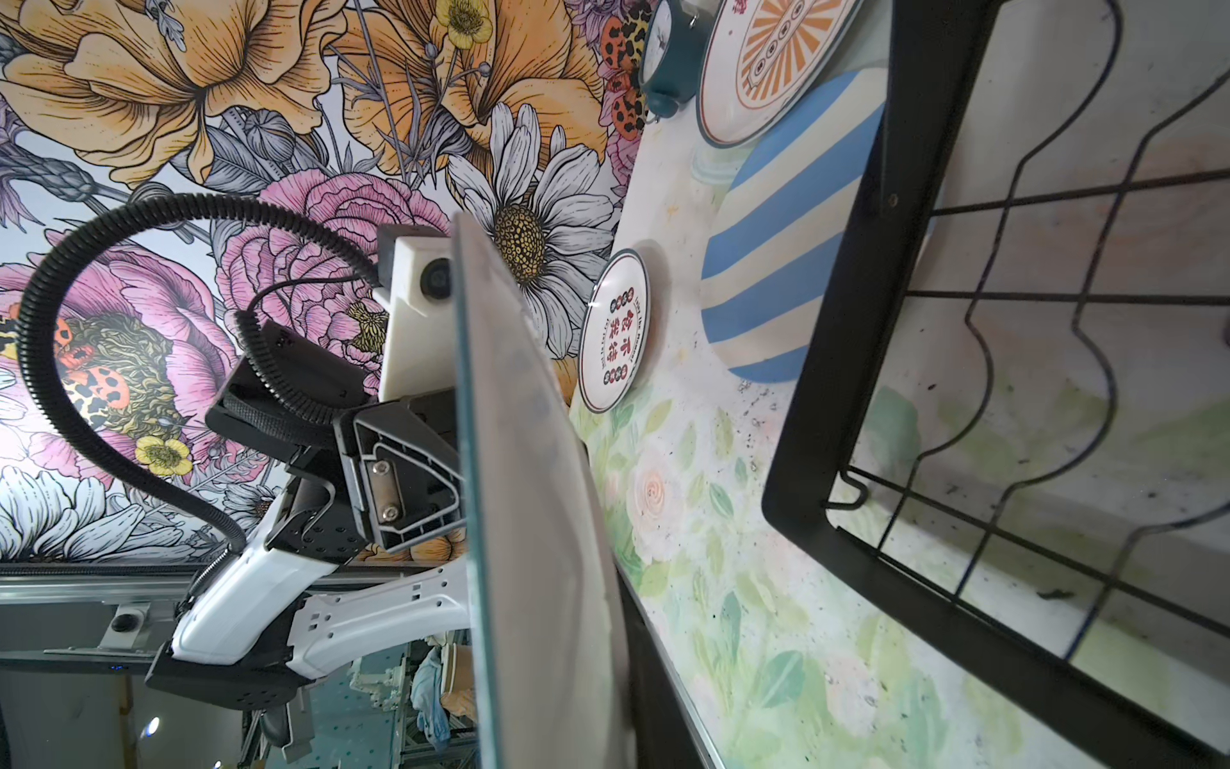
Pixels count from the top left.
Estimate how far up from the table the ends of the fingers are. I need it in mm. 201 mm.
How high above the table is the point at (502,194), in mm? 162 mm.
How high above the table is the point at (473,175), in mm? 205 mm.
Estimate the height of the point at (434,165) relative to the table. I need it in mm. 254 mm.
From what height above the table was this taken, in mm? 245 mm.
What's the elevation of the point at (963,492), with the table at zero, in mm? 0 mm.
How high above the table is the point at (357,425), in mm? 265 mm.
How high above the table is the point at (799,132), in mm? 0 mm.
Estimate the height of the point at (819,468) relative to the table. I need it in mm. 44 mm.
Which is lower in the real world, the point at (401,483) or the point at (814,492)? The point at (814,492).
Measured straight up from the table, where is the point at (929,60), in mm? 58 mm.
